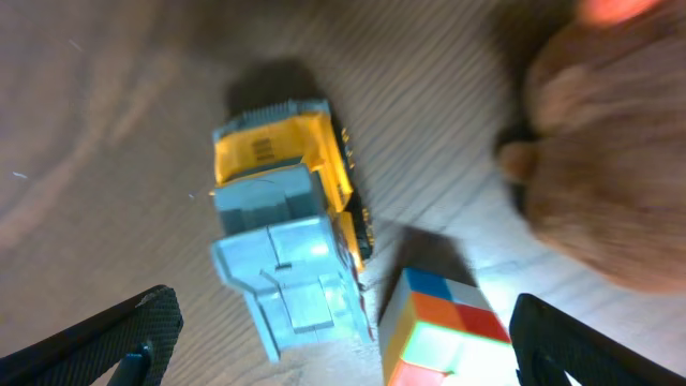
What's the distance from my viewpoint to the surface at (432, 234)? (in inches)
7.8 inches
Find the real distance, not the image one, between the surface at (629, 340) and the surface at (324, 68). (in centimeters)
24.9 centimeters
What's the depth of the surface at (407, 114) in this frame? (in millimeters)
179 millimeters
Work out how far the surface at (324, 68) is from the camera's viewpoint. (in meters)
0.173 meters
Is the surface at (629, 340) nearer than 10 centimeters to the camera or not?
No
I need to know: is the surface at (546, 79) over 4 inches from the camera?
Yes
